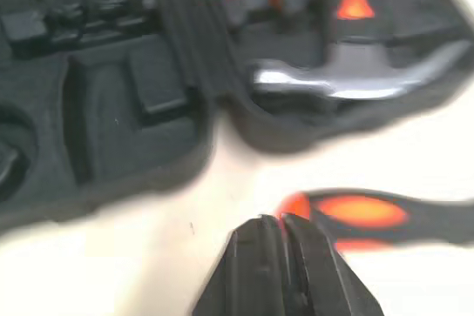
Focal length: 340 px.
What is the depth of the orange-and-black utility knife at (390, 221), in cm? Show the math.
True span ≈ 2.2 cm
Edges: (390, 194), (390, 245)
Apparent span = 245 − 194 = 51 px
Depth = focal length × true span / apparent span = 340 × 2.2 / 51 = 14.7 cm
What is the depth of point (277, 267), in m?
0.068
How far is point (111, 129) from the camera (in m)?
0.154
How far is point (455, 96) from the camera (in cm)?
17.7
